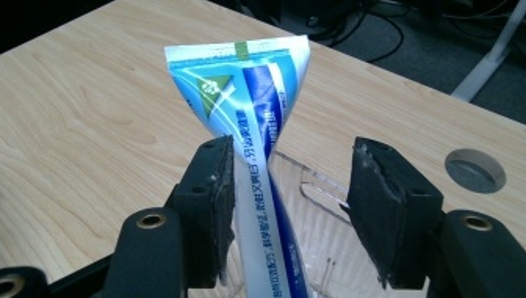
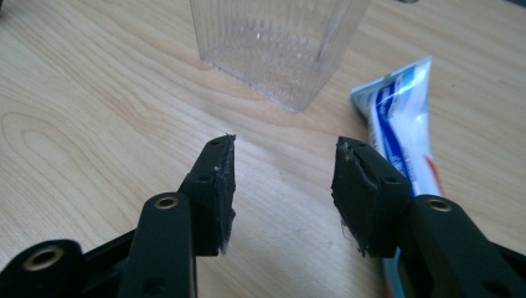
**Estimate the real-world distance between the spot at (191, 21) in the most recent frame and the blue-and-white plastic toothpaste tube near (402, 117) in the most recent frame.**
A straight line from the spot at (191, 21) in the most recent frame to the blue-and-white plastic toothpaste tube near (402, 117) in the most recent frame would be 0.200m long.

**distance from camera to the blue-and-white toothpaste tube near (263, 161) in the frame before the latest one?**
The z-distance from the camera to the blue-and-white toothpaste tube near (263, 161) in the frame before the latest one is 0.117m.

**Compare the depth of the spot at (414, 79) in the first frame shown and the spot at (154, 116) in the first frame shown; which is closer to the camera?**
Weighing the spot at (414, 79) in the first frame shown against the spot at (154, 116) in the first frame shown for camera distance, the nearer is the spot at (154, 116) in the first frame shown.

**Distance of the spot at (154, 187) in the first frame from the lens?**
The distance between the lens and the spot at (154, 187) in the first frame is 0.301m.

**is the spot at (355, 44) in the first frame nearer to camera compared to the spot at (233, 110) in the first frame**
no

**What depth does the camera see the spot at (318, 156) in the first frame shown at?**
The spot at (318, 156) in the first frame shown sits 0.316m from the camera.

